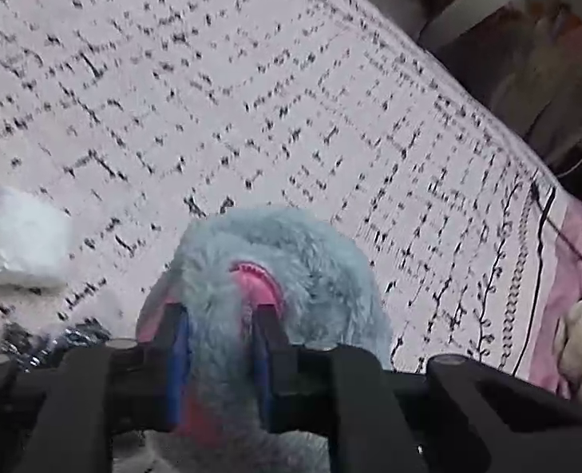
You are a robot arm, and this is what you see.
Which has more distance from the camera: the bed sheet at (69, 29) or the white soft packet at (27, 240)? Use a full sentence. Comparing how far the white soft packet at (27, 240) and the bed sheet at (69, 29) are from the camera, the farther is the bed sheet.
